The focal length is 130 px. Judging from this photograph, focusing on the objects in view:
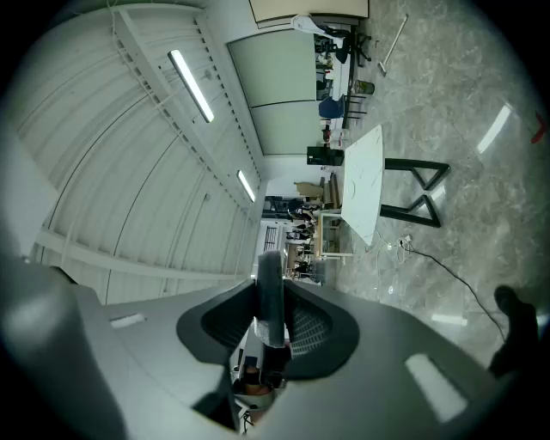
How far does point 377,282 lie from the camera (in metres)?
1.54

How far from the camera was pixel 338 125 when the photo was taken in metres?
3.04

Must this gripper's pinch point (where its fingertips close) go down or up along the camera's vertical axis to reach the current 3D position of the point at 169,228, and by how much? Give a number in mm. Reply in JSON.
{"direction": "down", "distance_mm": 110}

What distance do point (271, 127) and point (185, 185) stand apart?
3.31 m

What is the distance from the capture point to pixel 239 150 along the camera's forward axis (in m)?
3.57

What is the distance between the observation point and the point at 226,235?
3.27 meters

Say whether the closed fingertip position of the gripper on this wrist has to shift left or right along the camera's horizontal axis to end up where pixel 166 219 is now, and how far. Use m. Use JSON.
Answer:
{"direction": "left", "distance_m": 1.540}

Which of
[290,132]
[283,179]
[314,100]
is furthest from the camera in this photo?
[283,179]

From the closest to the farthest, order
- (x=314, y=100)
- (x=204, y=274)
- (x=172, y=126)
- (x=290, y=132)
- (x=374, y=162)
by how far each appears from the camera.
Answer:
1. (x=374, y=162)
2. (x=172, y=126)
3. (x=204, y=274)
4. (x=314, y=100)
5. (x=290, y=132)

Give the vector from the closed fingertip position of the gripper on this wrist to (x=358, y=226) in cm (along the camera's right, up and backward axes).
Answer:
(68.3, -1.9, -80.3)

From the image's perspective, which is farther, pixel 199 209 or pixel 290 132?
pixel 290 132

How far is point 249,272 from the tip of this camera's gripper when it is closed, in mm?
4665

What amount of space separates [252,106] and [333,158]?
2886 mm

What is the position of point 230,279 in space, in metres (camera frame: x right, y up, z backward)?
(-1.101, -1.643, -3.135)

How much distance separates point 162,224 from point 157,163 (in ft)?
2.79

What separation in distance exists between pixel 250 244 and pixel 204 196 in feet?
9.03

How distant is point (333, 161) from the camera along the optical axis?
3.67 metres

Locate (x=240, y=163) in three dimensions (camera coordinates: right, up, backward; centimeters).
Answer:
(-98.4, 162.7, -371.1)

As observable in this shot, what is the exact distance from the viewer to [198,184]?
2.15m

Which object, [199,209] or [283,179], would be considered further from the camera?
[283,179]

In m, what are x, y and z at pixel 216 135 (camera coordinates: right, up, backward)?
(-1.250, 1.816, -2.465)

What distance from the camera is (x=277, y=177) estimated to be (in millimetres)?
5600

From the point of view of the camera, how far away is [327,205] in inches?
134.80

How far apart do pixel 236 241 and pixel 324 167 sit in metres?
3.78

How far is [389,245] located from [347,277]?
5.776 feet

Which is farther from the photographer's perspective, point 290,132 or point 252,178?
point 252,178

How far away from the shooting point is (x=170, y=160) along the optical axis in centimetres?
153.1
